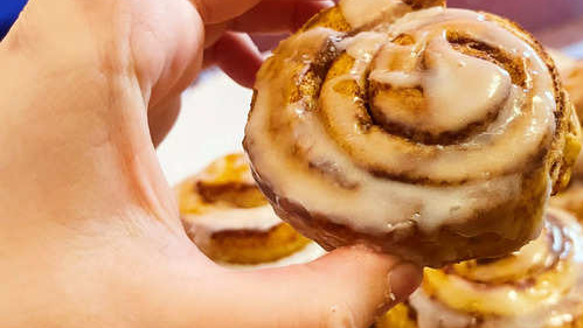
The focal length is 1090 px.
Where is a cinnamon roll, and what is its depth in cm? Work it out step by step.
Location: (410, 126)
Opposite edges: (251, 107), (576, 149)
Apparent size = sqrt((576 - 251)**2 + (149 - 107)**2) = 328 px
True size ~ 8.0 cm
Depth = focal length * true size / apparent size = 1090 * 8.0 / 328 = 26.6 cm
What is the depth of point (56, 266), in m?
0.239
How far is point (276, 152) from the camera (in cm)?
27.1
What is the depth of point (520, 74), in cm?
27.3
